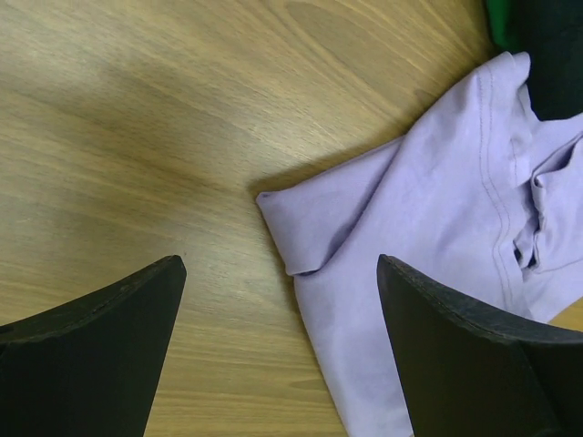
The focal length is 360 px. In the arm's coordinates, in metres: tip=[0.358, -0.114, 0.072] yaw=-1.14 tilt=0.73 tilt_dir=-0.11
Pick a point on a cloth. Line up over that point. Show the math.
Cloth: at (470, 198)
Going straight down, the gripper lands at: (239, 226)
Offset right in the picture ≈ 0.174 m
Offset up in the picture ≈ 0.001 m
Picture right, in the arm's axes = (cos(yaw), sin(yaw)) = (cos(-1.14), sin(-1.14)) = (0.418, -0.909)
Picture up, in the arm's axes = (-sin(yaw), cos(yaw)) = (0.909, 0.418)
Move = offset right * picture right + offset up * picture up = 0.174 * (0.418, -0.909) + 0.001 * (0.909, 0.418) = (0.074, -0.158) m
New position = tip + move = (0.358, -0.114) + (0.074, -0.158) = (0.432, -0.272) m
Length of the move = sqrt(0.074^2 + (-0.158)^2) = 0.174 m
Lined up to begin with (within 0.02 m)? 0.174 >= 0.02, so no
